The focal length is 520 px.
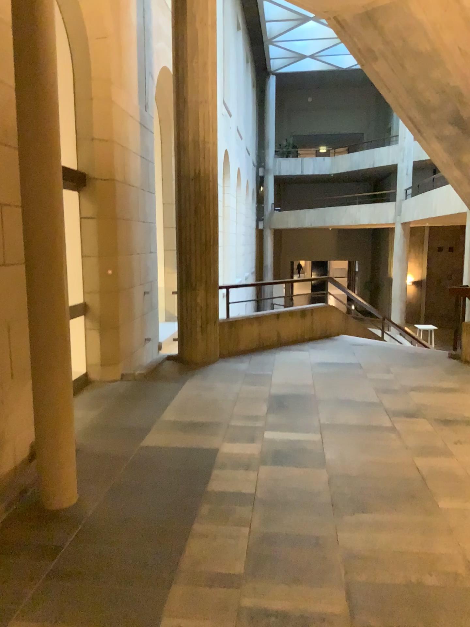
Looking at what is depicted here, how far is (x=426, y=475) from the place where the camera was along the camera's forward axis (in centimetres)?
340

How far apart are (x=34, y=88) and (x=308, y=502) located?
275 centimetres

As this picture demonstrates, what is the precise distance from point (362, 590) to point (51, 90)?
112 inches

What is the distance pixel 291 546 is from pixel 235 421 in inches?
72.1

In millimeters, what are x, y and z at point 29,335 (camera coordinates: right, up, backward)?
(-1173, -166, -2996)

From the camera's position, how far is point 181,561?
2488 millimetres

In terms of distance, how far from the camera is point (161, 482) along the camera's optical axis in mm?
3287

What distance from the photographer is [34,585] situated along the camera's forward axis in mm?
2293

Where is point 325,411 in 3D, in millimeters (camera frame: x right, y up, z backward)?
(816, -934, -4656)

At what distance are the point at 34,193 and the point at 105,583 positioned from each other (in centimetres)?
199

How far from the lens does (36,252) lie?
114 inches

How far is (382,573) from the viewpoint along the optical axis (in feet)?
7.90

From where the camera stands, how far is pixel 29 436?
11.8ft

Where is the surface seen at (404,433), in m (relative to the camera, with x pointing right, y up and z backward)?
(1.34, -1.00, -4.12)

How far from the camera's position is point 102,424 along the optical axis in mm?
4324

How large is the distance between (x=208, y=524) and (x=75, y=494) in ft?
2.77

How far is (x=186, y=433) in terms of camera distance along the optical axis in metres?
4.12
